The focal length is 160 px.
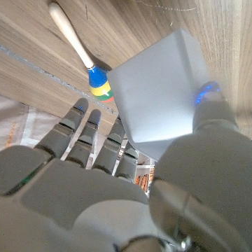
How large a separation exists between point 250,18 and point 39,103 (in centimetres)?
56.0

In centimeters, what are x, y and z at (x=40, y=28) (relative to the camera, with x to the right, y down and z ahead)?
(-13.3, -14.0, 24.1)

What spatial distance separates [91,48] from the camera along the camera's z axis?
0.27 m

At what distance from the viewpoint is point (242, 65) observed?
28.9cm

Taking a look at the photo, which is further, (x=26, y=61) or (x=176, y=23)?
(x=26, y=61)

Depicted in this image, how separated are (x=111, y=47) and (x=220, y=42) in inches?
6.66

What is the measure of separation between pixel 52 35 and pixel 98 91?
114mm

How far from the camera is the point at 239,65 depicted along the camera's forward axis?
28.9 cm

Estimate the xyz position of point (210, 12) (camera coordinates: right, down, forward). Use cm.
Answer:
(10.4, -13.0, 20.4)

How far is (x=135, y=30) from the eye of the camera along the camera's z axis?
23.5 centimetres

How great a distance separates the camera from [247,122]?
1.763 feet

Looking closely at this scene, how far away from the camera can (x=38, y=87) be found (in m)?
0.42

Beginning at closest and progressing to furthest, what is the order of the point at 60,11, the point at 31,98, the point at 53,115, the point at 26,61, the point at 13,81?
the point at 60,11
the point at 26,61
the point at 13,81
the point at 31,98
the point at 53,115

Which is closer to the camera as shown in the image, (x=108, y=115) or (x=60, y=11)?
(x=60, y=11)

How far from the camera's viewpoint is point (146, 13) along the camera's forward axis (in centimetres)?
21.0

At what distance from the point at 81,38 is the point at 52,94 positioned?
0.826ft

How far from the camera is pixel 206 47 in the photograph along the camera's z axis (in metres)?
0.26
